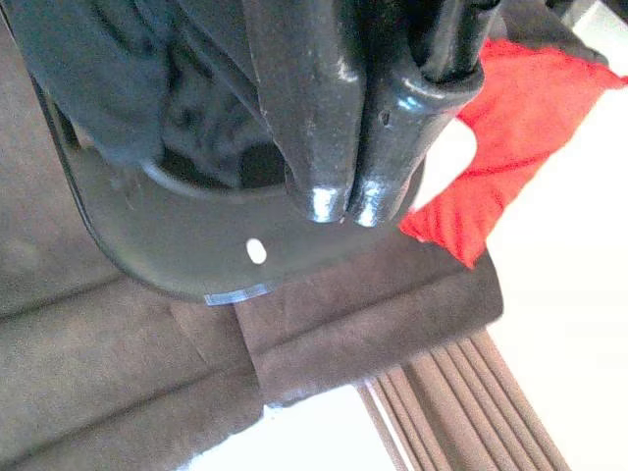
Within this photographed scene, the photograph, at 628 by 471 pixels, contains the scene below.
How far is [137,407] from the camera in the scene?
794 millimetres

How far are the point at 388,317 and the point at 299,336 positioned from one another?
9.93 inches

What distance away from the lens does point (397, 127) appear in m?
0.061

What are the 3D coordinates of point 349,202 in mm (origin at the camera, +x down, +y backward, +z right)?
(-8, -86, 8)

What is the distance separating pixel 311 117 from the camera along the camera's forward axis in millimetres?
59

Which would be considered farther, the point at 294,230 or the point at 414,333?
the point at 414,333

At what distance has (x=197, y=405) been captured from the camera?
0.845 m

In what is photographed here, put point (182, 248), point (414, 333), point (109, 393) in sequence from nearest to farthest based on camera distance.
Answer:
point (182, 248) < point (109, 393) < point (414, 333)

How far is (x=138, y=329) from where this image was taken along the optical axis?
0.803 metres

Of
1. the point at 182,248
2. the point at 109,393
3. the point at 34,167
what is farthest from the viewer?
the point at 109,393

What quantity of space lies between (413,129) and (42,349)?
88.9 centimetres

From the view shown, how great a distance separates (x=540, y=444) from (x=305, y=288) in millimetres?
962

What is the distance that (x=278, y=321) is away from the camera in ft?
3.014

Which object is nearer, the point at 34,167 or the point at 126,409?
the point at 34,167

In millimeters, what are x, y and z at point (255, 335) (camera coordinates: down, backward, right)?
(221, -898, -138)

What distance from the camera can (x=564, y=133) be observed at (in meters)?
0.754

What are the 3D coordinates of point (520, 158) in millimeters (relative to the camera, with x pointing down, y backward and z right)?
(-164, -775, 412)

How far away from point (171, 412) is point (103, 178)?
66.0cm

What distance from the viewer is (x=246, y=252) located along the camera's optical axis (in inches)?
15.57

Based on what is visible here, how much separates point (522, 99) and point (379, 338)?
2.098ft

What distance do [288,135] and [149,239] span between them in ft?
1.055

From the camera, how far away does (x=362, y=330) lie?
100.0 cm
